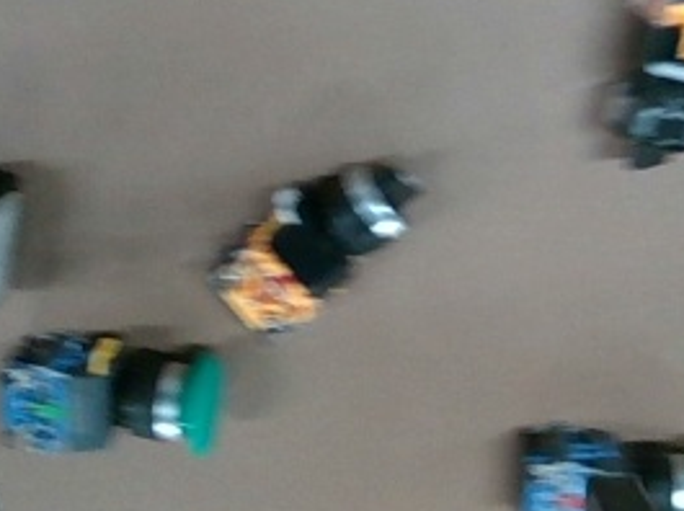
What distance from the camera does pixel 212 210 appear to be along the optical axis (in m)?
0.37

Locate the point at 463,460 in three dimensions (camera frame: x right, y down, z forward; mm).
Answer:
(49, 82, 419)

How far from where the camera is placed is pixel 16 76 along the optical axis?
0.35m

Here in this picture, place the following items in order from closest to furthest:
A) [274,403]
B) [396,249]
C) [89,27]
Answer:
[89,27]
[396,249]
[274,403]

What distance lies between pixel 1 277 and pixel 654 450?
26.1 centimetres

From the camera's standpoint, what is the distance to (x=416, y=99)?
14.00 inches

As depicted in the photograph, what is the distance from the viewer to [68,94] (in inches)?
14.00

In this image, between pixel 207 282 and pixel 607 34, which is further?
pixel 207 282

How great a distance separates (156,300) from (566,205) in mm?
160

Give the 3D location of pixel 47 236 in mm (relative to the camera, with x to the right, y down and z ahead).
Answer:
(-110, -8, 378)

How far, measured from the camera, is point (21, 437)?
0.38 meters

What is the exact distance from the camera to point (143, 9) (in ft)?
1.12

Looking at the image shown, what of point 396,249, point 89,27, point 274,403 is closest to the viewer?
point 89,27

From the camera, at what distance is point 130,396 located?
37.9 centimetres

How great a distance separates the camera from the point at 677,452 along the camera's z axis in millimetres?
403

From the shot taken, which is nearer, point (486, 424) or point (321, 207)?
point (321, 207)

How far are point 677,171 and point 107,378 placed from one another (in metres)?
0.22

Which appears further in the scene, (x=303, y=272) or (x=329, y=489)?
(x=329, y=489)

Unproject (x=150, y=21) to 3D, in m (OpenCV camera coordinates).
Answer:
(-0.067, -0.082, 0.345)

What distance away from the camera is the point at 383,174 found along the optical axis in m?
0.35

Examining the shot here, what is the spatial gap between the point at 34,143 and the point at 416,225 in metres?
0.14

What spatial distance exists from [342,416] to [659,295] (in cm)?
13.4

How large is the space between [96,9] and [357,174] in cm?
10.8
